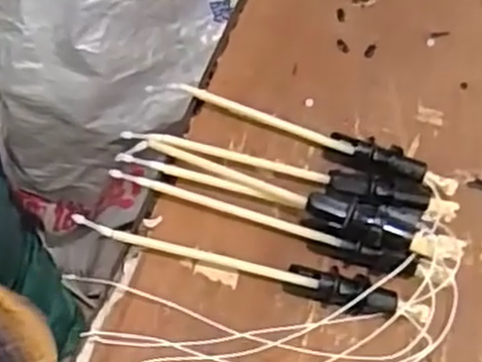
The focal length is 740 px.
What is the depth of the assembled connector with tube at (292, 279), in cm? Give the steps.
Edge pixels: (81, 225), (430, 313)
Physical size: about 22.6 cm
Size in pixels = sqrt((430 - 81)^2 + (313 - 225)^2) = 360 px
Distance from the camera = focal length * physical size / size in pixels = 740 * 22.6 / 360 = 46.5 cm
